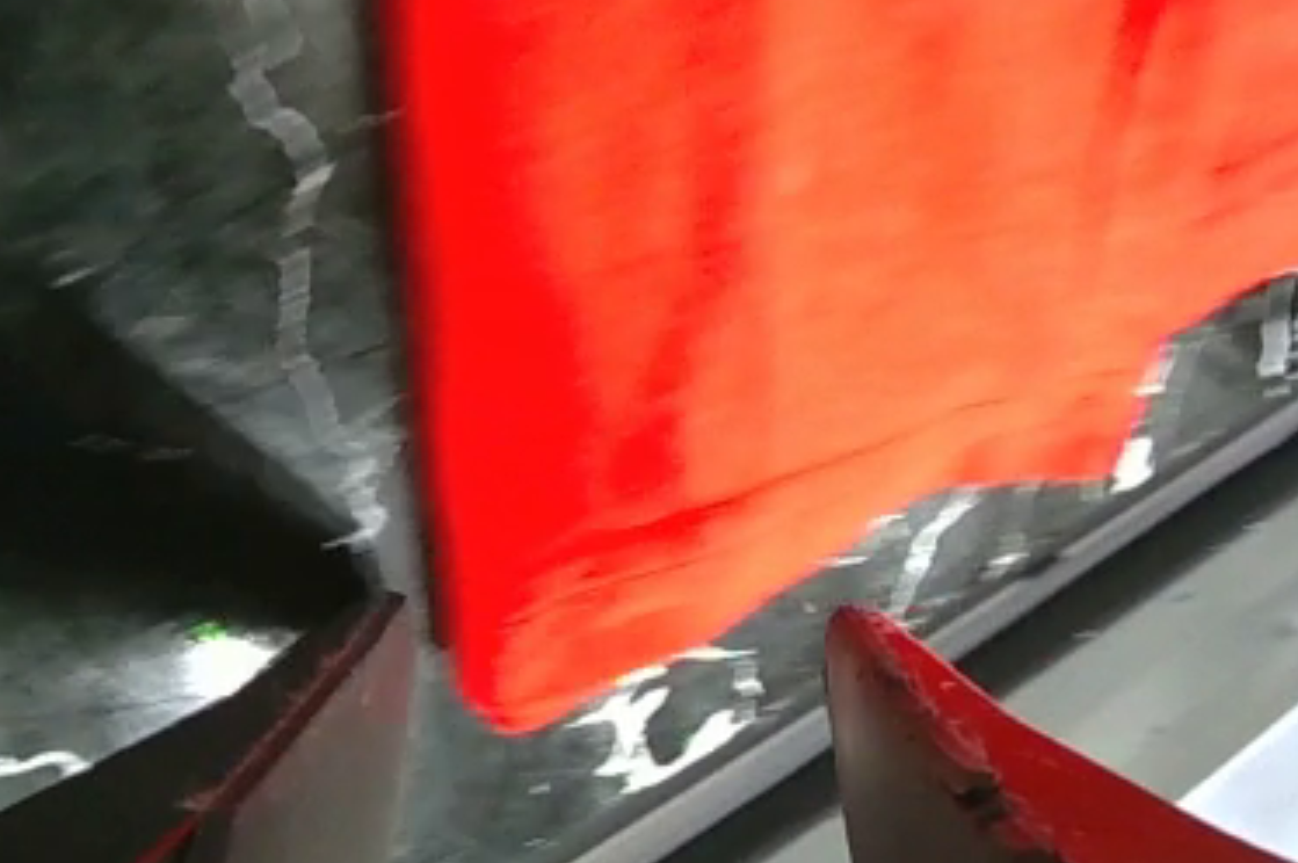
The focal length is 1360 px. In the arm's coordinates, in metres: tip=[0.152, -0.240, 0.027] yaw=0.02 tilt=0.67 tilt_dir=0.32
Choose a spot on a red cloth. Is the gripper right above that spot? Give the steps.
Red cloth: at (903, 1)
Going straight down, the gripper lands at: (552, 569)
Gap right in the picture: about 0.045 m
Gap up in the picture: about 0.058 m
Picture right, in the arm's axes = (cos(yaw), sin(yaw)) = (cos(0.02), sin(0.02)) = (1.000, 0.020)
Picture up, in the arm's axes = (-sin(yaw), cos(yaw)) = (-0.020, 1.000)
Move = gap right * picture right + gap up * picture up = 0.045 * (1.000, 0.020) + 0.058 * (-0.020, 1.000) = (0.044, 0.059) m
New position = tip + move = (0.152, -0.240) + (0.044, 0.059) = (0.196, -0.181) m
Length of the move = sqrt(0.044^2 + 0.059^2) = 0.074 m
Lined up (within 0.02 m)? 0.074 >= 0.02, so no
